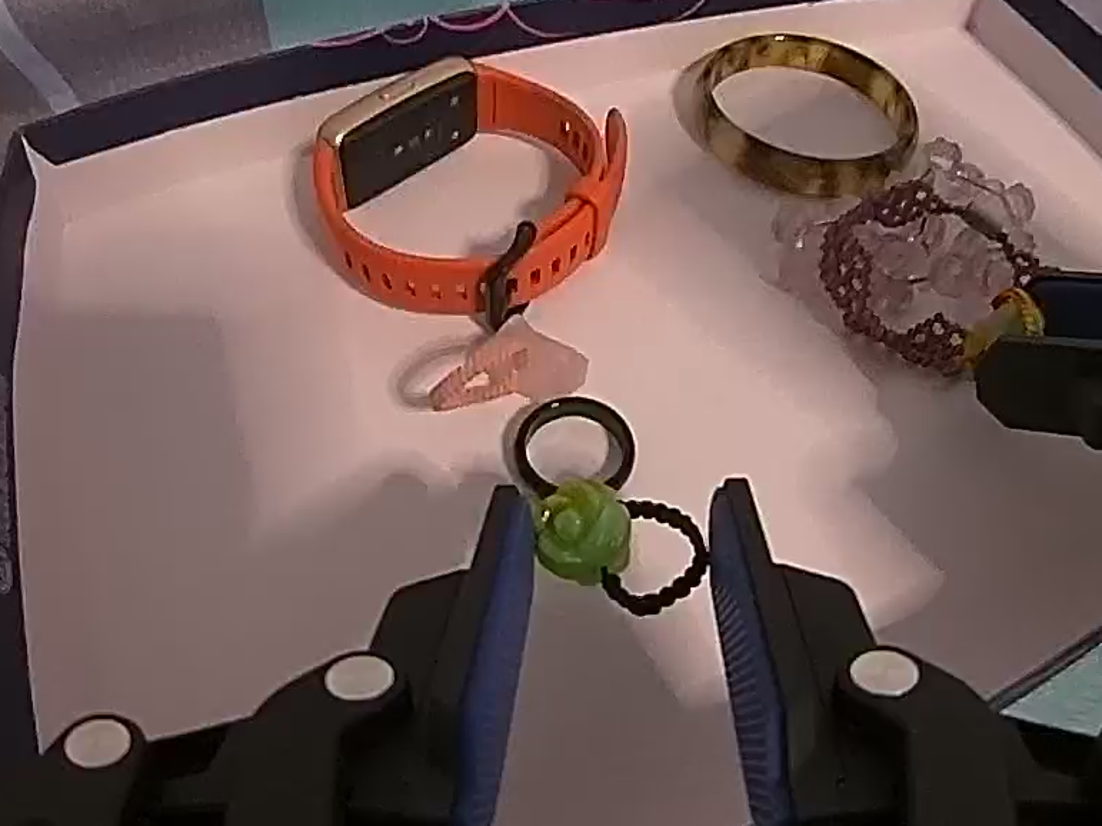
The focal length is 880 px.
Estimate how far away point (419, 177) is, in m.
0.209
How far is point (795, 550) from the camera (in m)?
0.154
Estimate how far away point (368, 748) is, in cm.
7.1
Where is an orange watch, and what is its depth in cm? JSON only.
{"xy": [423, 113], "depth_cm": 19.9}
